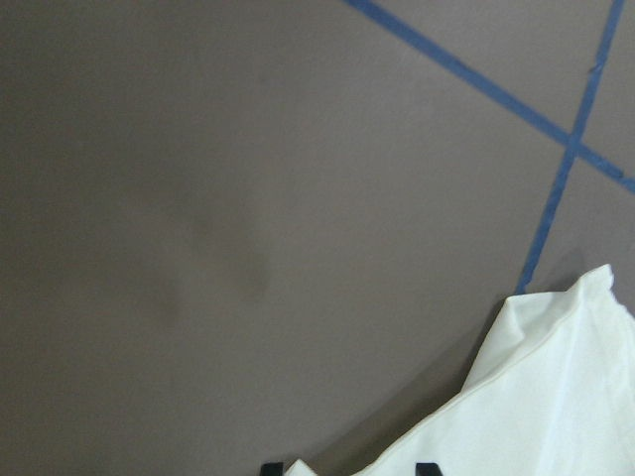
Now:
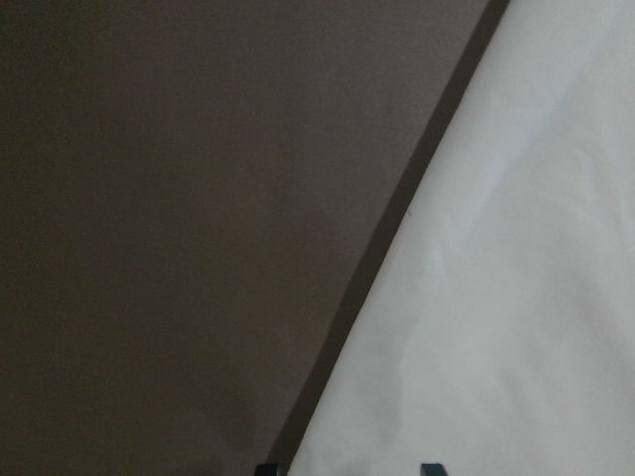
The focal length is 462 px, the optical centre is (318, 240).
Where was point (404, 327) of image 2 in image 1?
out of view
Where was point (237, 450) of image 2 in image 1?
out of view
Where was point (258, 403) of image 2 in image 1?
out of view
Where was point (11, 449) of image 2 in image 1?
out of view
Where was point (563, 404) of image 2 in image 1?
out of view
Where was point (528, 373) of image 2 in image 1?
out of view
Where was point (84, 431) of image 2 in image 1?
out of view
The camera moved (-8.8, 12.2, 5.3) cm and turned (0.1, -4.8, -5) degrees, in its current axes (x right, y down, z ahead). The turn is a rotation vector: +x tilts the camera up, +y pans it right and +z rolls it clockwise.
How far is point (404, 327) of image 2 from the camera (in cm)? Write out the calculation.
Same point in image 1: out of view, so can't triangulate
Estimated depth ≈ 18.3 cm
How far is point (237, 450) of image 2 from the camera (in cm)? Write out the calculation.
Same point in image 1: out of view, so can't triangulate
Estimated depth ≈ 16.8 cm
